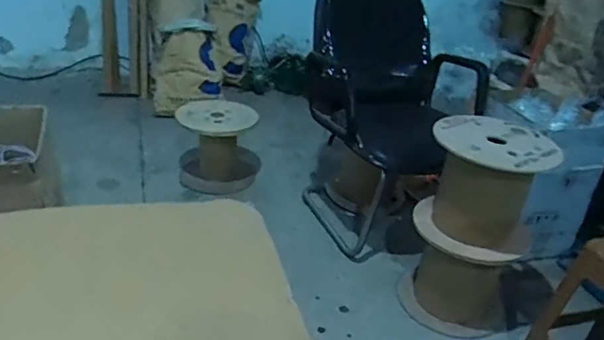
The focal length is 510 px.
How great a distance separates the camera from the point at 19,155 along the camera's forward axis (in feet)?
4.40

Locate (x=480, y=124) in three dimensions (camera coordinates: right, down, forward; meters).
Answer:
(0.533, -0.136, 1.519)

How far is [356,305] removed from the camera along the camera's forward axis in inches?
67.85

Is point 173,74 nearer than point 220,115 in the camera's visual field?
No

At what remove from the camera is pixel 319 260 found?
1.86 meters

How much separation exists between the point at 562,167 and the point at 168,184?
1.57 meters

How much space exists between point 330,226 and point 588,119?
1.01m

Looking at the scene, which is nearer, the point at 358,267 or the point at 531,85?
the point at 358,267

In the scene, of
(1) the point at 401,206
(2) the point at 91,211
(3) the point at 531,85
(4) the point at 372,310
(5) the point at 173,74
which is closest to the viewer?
(2) the point at 91,211

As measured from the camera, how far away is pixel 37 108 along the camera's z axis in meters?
1.42

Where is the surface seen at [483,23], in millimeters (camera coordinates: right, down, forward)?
(888, -717, 2495)

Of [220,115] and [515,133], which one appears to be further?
[220,115]

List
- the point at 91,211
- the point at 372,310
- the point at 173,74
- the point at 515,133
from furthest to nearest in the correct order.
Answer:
the point at 173,74 > the point at 372,310 > the point at 515,133 > the point at 91,211

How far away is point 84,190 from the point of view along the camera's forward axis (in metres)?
2.33

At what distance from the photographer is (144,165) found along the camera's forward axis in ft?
7.32

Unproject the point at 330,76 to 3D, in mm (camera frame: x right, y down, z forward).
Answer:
(97, -315, 1724)

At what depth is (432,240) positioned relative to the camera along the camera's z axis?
155.4 cm

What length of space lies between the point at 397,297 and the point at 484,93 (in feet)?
2.49

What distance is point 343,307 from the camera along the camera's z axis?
1701 mm

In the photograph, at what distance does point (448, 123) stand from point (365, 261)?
71.9 cm

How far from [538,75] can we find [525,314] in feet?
3.08

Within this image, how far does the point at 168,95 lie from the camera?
2799 millimetres

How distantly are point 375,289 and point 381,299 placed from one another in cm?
5.0
